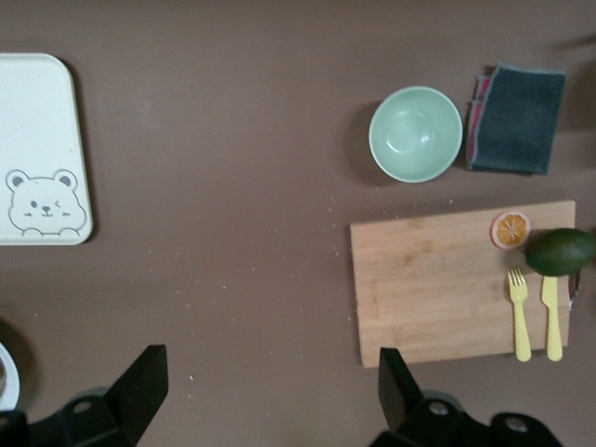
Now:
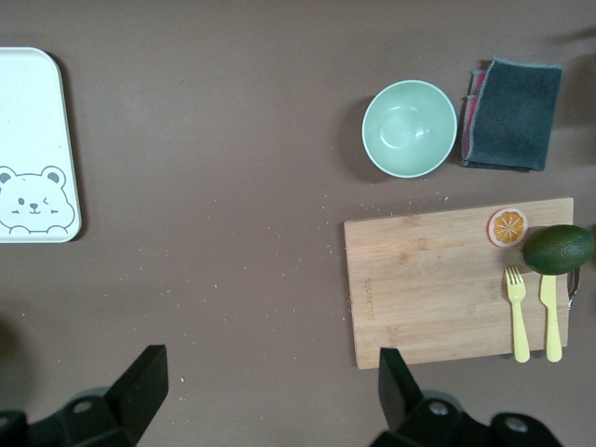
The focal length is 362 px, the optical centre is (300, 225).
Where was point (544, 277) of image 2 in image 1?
[545, 279]
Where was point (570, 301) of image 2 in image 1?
[571, 302]
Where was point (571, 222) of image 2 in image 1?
[573, 225]
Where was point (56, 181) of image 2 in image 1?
[68, 184]
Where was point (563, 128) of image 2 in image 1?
[566, 132]
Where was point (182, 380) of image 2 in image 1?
[191, 378]
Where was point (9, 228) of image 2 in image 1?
[22, 230]
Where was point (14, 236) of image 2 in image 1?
[27, 238]
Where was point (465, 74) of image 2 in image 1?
[470, 79]
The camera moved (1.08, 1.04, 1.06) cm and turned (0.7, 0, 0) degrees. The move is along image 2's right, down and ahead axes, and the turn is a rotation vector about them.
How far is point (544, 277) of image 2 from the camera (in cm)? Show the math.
Same point in image 1: (545, 279)
Lens distortion: small
With the camera's turn undone = (545, 279) rotated by (-0.7, 0, 0) degrees = (545, 284)
Parallax in y = 284 - 277 = 7 px, too small to triangulate
Depth ≈ 52.8 cm
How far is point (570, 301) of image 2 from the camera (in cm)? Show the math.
Same point in image 1: (571, 302)
Lens distortion: small
With the camera's turn undone = (571, 302) rotated by (-0.7, 0, 0) degrees = (572, 307)
Parallax in y = 307 - 301 = 6 px, too small to triangulate
Depth ≈ 54.3 cm
